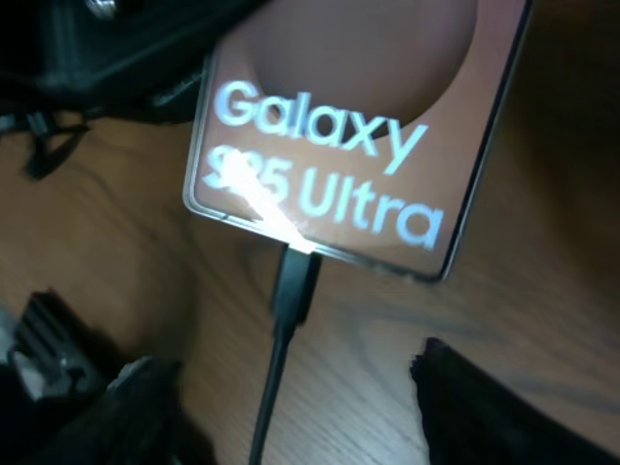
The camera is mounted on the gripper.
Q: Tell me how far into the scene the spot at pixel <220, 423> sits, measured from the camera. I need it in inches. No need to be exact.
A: about 14 in
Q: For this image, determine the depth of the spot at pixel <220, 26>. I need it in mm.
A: about 108 mm
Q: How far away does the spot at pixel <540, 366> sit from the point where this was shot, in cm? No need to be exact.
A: about 26 cm
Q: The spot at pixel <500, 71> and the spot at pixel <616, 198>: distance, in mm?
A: about 209 mm
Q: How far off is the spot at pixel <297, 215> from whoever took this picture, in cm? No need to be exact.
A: about 12 cm
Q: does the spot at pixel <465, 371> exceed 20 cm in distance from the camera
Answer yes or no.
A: no
